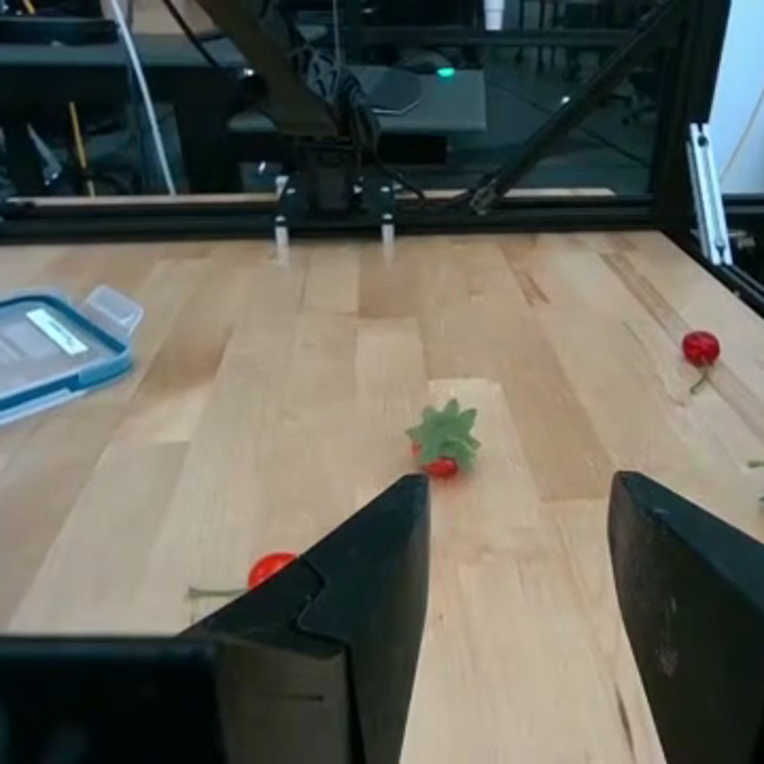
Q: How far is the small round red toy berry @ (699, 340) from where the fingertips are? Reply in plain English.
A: I estimate 411 millimeters.
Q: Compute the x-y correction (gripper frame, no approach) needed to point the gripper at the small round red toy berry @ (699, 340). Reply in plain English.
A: The gripper should go 158 millimeters right and 77 millimeters down.
